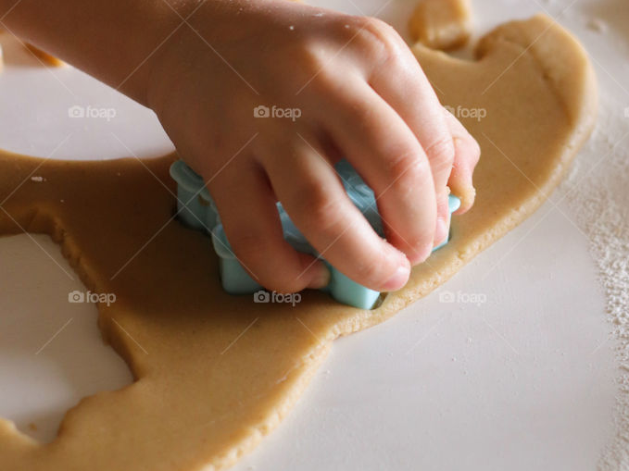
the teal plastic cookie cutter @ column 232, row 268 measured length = 70 mm.
